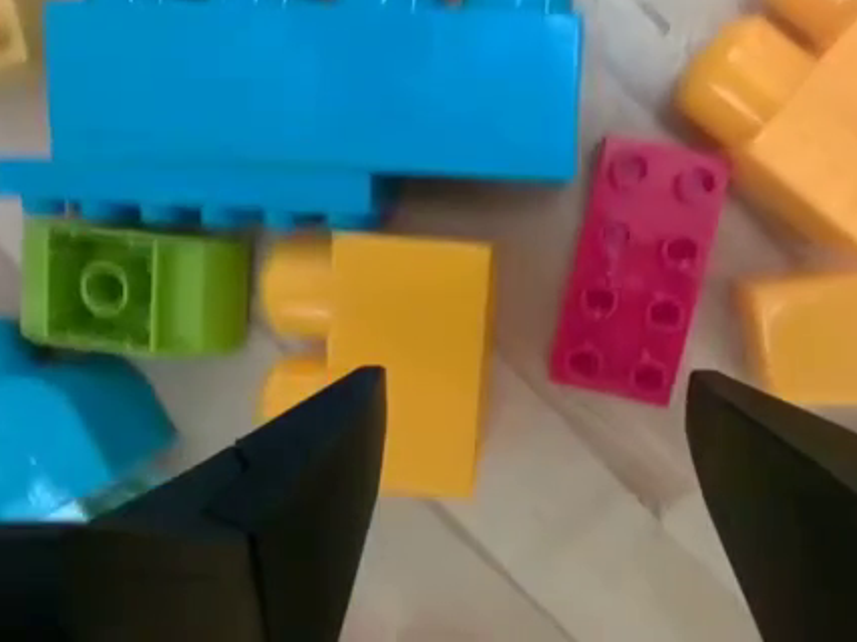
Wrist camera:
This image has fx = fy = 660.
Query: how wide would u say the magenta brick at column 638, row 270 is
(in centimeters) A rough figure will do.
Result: 3 cm
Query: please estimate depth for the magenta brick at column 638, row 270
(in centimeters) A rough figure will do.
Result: 16 cm
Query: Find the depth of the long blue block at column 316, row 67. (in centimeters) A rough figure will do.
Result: 15 cm
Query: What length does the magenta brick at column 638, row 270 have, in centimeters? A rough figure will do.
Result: 6 cm
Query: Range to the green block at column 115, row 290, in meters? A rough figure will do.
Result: 0.18 m
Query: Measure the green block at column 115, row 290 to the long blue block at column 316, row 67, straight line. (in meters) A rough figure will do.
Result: 0.08 m
